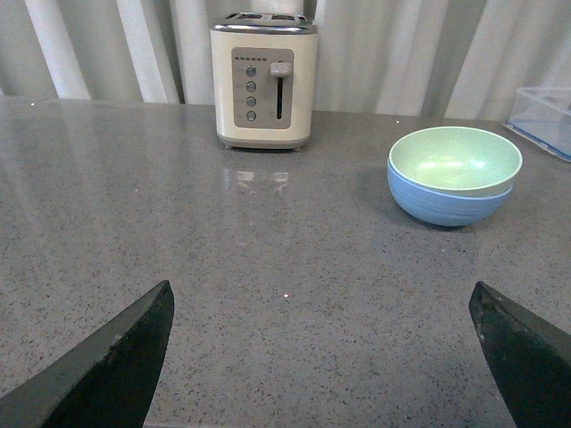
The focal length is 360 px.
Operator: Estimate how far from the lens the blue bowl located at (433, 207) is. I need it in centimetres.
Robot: 37.7 cm.
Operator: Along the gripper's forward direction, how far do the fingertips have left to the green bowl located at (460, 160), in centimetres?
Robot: 35.5 cm.
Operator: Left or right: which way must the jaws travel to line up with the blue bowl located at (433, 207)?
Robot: Right.
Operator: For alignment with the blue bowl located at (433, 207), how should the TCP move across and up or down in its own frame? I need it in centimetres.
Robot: Right 14.9 cm / down 10.8 cm.
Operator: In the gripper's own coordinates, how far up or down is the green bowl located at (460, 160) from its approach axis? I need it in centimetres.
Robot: Down 9.4 cm.
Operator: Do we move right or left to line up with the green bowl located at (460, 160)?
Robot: Right.
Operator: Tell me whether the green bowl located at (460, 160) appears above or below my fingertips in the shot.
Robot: Above.
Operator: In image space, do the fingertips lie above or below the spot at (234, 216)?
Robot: Below.
